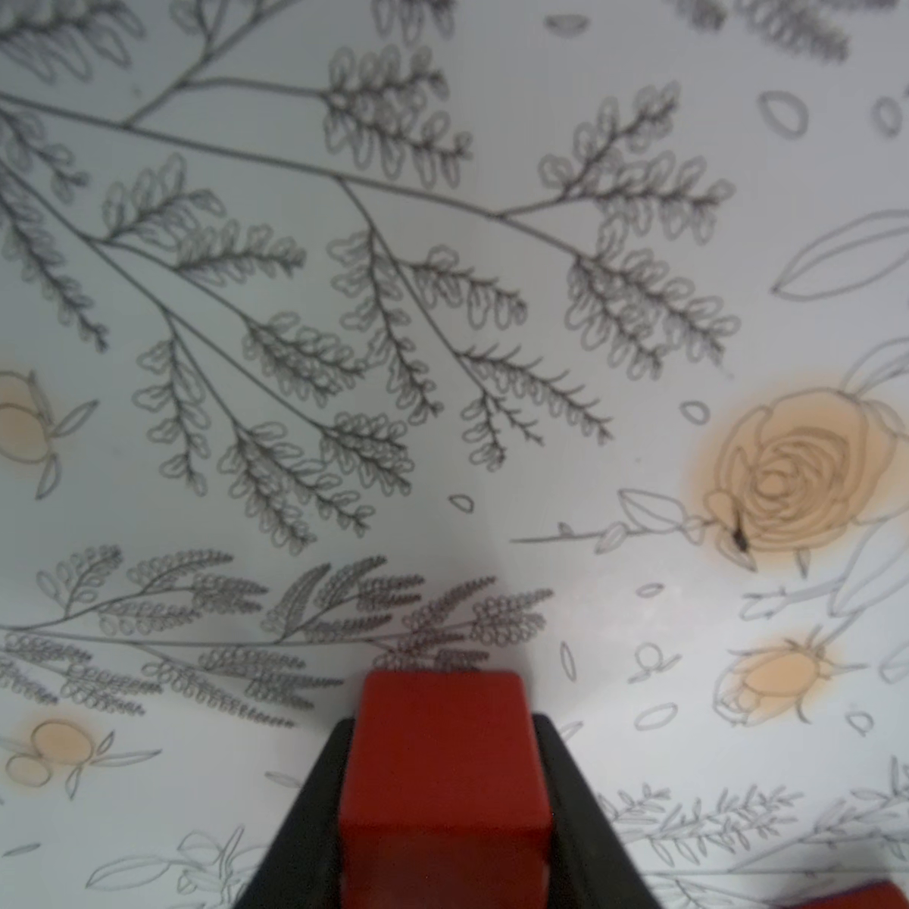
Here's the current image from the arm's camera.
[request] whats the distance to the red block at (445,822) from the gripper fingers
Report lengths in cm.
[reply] 2.6
